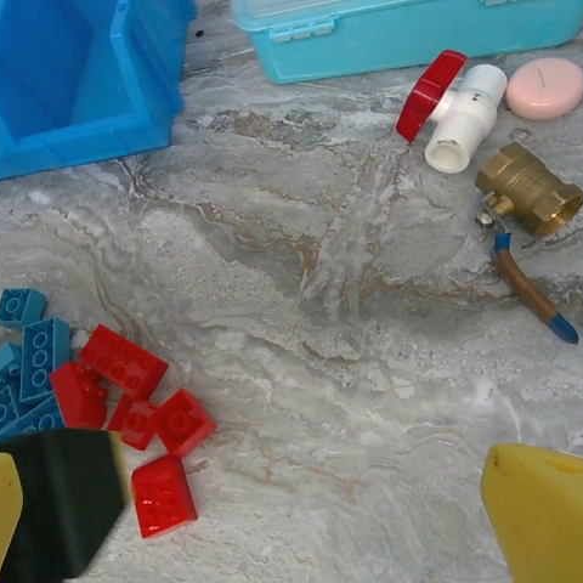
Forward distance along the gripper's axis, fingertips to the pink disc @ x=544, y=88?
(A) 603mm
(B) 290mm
(B)
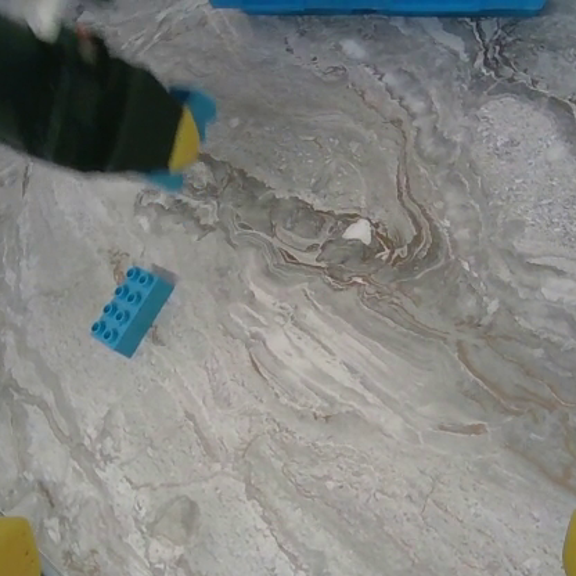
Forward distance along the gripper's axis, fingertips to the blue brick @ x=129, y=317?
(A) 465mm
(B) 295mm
(B)
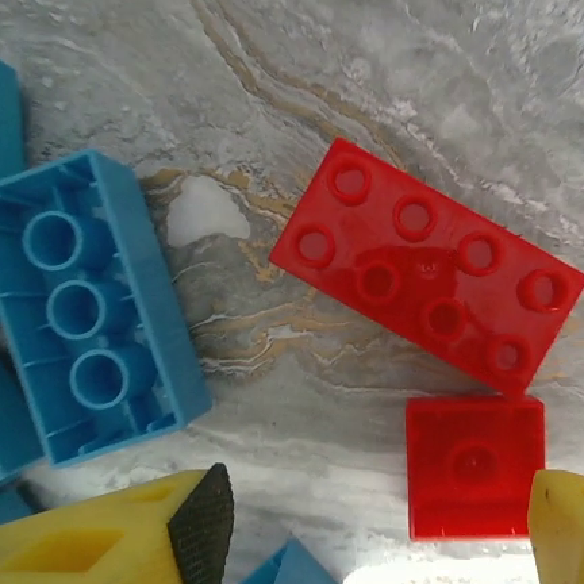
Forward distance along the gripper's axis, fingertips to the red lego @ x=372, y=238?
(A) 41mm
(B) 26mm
(A)
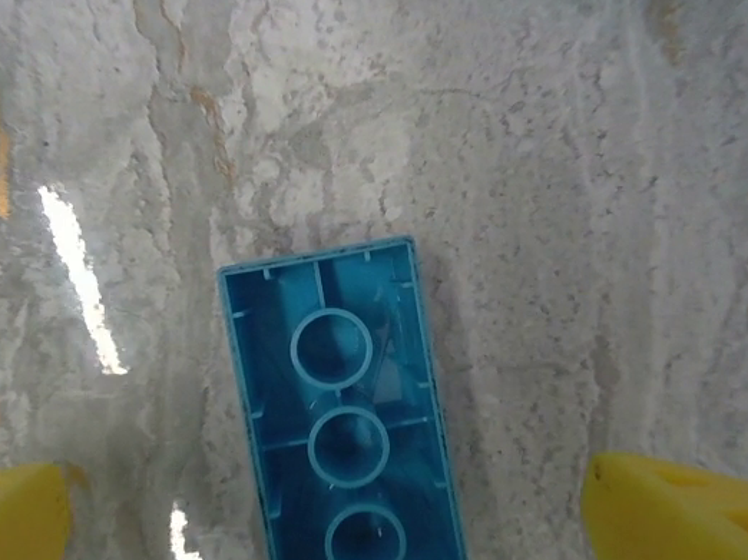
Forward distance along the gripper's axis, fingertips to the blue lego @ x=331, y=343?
15mm
